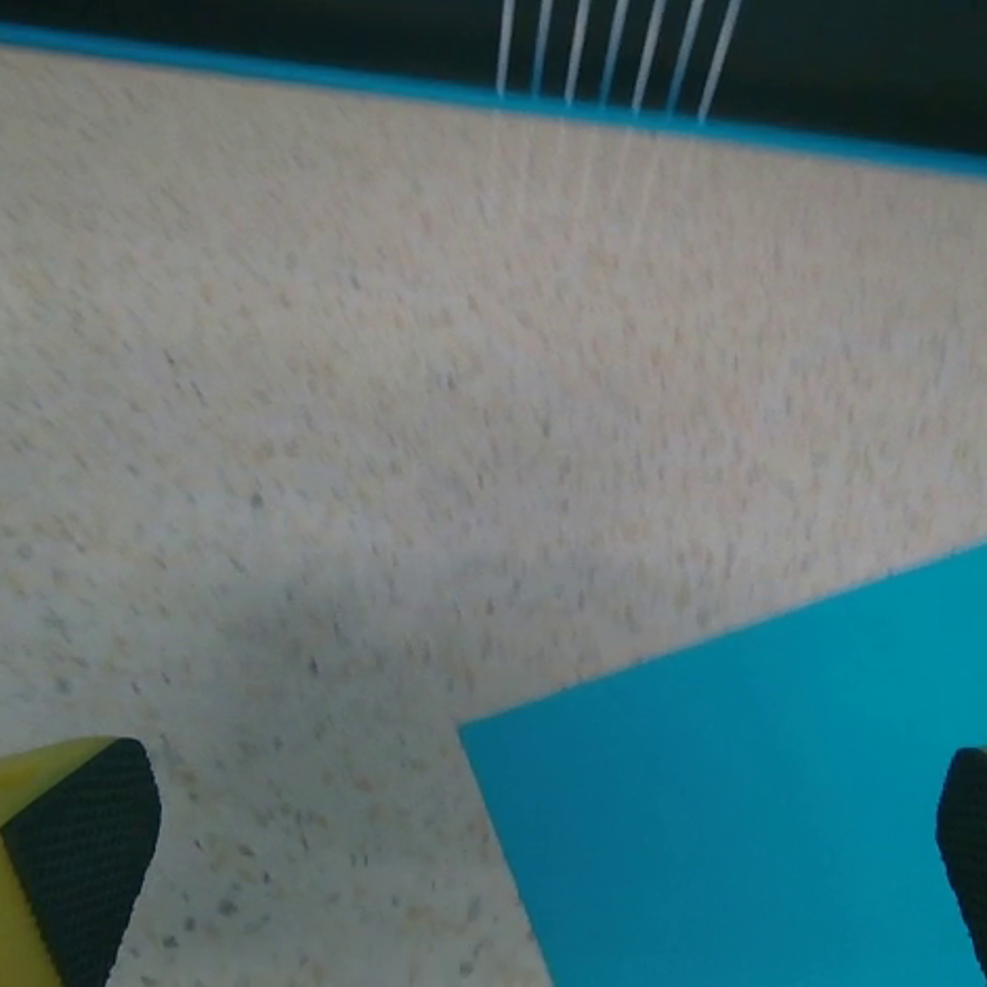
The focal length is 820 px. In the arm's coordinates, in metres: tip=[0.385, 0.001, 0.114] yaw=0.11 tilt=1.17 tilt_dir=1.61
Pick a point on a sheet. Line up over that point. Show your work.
Sheet: at (809, 778)
Where the gripper would land: (473, 955)
Offset right in the image ≈ 0.085 m
Offset up in the image ≈ 0.043 m
Image right, in the arm's axes = (cos(yaw), sin(yaw)) = (cos(0.11), sin(0.11)) = (0.994, 0.110)
Image up, in the arm's axes = (-sin(yaw), cos(yaw)) = (-0.110, 0.994)
Move = offset right · image right + offset up · image up = 0.085 · (0.994, 0.110) + 0.043 · (-0.110, 0.994) = (0.080, 0.052) m
New position = tip + move = (0.385, 0.001) + (0.080, 0.052) = (0.465, 0.053) m
Distance to move = √(0.080² + 0.052²) = 0.095 m
Lined up to begin with (within 0.02 m)? 0.095 ≥ 0.02, so no
